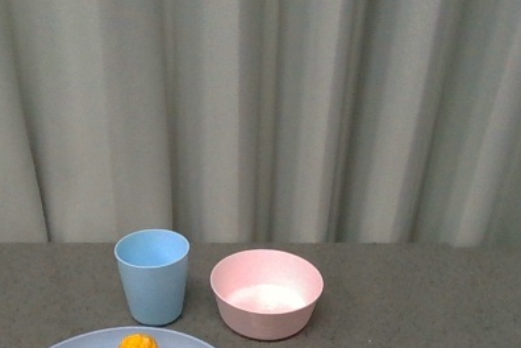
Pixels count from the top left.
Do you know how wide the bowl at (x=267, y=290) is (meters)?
0.113 m wide.
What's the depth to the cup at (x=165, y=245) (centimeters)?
The camera is 57.9 cm from the cup at (x=165, y=245).
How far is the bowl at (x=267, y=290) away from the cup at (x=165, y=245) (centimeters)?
It's about 13.0 cm.
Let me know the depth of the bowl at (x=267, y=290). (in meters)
The depth is 0.607 m.
